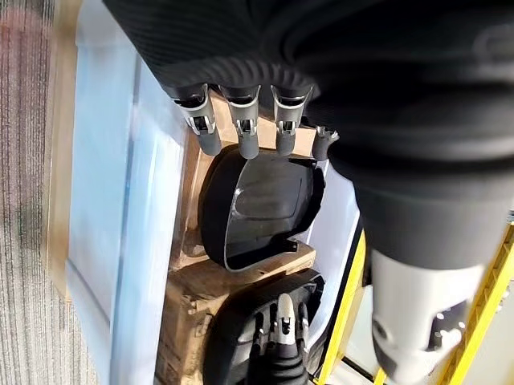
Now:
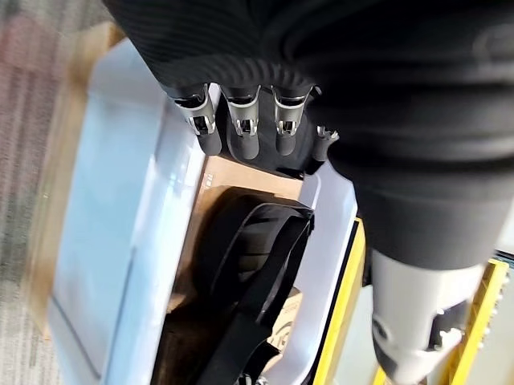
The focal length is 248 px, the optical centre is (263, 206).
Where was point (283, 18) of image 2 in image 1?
on the gripper
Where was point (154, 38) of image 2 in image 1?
on the gripper
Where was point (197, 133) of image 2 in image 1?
on the gripper
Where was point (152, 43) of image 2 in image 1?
on the gripper
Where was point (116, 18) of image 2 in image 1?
on the gripper
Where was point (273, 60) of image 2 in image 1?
on the gripper
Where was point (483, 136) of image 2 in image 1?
on the gripper
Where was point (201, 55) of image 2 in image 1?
on the gripper
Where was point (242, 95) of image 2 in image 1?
on the gripper
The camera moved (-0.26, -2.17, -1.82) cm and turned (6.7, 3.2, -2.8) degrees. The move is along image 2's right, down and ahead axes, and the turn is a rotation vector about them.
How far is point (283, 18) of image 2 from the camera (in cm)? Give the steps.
Same point in image 1: it moves with the camera, so can't triangulate
Depth ≈ 5.2 cm
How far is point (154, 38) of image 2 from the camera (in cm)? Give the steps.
Same point in image 1: it moves with the camera, so can't triangulate
Depth ≈ 7.1 cm
